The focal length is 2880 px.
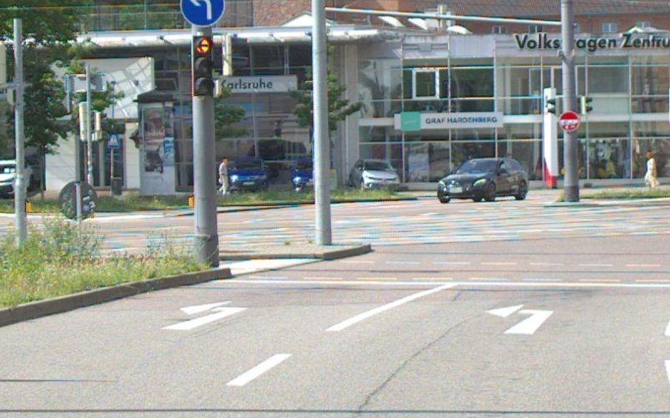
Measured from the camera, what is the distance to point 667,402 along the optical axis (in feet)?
59.2

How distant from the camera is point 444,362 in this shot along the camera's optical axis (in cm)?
2112

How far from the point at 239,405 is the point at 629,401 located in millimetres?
2564

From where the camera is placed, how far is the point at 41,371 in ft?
63.5

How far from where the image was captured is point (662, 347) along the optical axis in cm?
2288

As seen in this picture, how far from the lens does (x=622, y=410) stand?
1734 cm

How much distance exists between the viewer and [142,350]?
21947 millimetres

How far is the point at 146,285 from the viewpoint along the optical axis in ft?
101

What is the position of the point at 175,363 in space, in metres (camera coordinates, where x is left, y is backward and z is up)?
(1.13, -20.38, -1.09)

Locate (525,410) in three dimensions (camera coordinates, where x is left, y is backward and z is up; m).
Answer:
(-1.14, -17.24, -1.19)

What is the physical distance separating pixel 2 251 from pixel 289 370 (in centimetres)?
1348

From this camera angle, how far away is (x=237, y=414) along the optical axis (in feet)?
54.6

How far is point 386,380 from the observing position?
19198mm

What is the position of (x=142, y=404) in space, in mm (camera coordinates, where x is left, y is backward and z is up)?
(1145, -17126, -1157)
